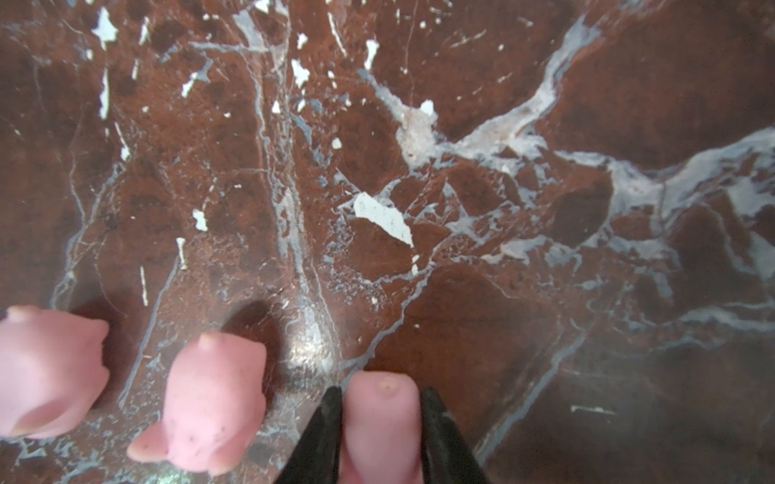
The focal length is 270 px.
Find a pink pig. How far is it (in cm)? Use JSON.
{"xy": [203, 434], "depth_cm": 8.8}
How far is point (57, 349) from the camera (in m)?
0.097
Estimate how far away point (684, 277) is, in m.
0.100
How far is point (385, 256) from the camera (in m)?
0.107
